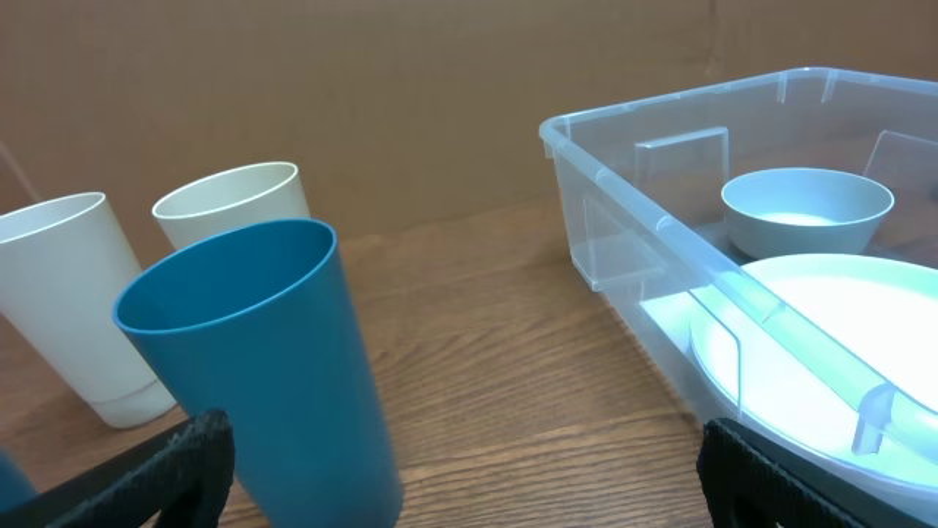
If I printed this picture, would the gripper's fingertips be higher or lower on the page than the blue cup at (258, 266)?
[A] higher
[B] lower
B

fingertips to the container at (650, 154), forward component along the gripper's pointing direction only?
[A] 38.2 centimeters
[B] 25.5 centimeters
A

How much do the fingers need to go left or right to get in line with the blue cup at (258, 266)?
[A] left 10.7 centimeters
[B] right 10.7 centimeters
A

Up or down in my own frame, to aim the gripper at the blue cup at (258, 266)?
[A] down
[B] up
A

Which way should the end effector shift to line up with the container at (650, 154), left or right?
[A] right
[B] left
A

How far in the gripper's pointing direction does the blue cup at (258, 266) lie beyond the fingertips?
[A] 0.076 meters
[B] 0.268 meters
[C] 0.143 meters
C

